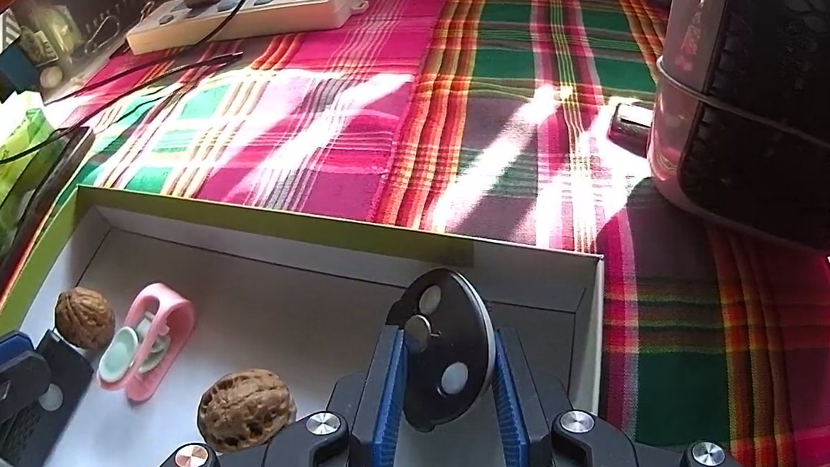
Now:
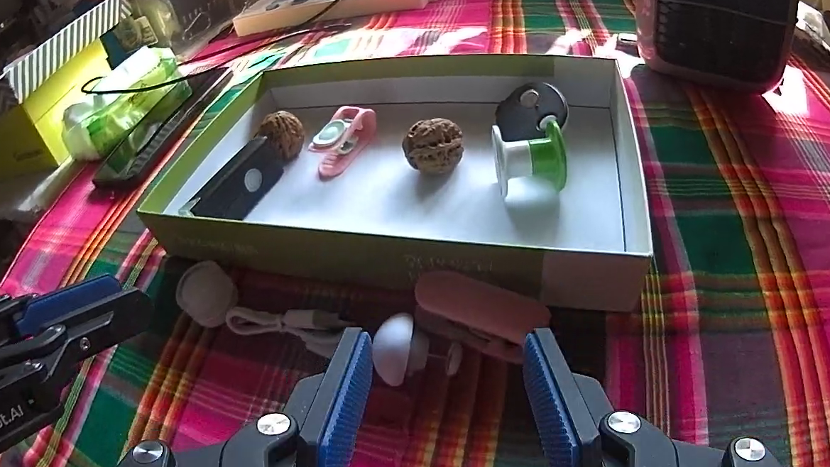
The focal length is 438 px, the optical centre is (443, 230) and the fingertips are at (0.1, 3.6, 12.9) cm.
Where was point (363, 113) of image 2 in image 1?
[168, 308]
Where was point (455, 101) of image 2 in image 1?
[325, 272]
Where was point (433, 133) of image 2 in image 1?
[233, 421]
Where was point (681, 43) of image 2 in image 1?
[724, 179]
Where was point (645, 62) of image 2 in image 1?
[656, 182]
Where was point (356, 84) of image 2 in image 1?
[182, 226]
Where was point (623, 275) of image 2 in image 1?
out of view
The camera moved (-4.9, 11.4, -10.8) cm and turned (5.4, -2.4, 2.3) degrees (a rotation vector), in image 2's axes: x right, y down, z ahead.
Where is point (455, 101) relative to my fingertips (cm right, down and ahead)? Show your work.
Same point in image 1: (325, 272)
Lens distortion: small
Corrected for the turn = (325, 272) rotated by (-5.4, 2.4, -2.3) degrees = (346, 318)
Parallax in y = 318 − 101 = 217 px
Pixels from centre = 318 − 230 = 88 px
Depth = (focal length × move down − pixels from centre × move ahead) / parallax = (438 × 11.4 − 88 × (-10.8)) / 217 = (4993.2 − (-950.4)) / 217 = 5943.6 / 217 = 27.4 cm
Right of the camera ≈ 0.8 cm
Down from the camera ≈ -8.3 cm
Offset = (right, down, depth) − fingertips = (0.8, -8.3, 27.4) − (0.1, 3.6, 12.9) = (0.7, -11.9, 14.5) cm
Is that point where the fingertips would close? no
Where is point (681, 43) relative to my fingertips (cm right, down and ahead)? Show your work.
Same point in image 1: (724, 179)
Lens distortion: too large to triangulate
Depth ≈ 24.1 cm
Right of the camera ≈ 15.9 cm
Down from the camera ≈ -12.4 cm
Offset = (right, down, depth) − fingertips = (15.9, -12.4, 24.1) − (0.1, 3.6, 12.9) = (15.8, -16.0, 11.2) cm
Is that point where the fingertips would close? no
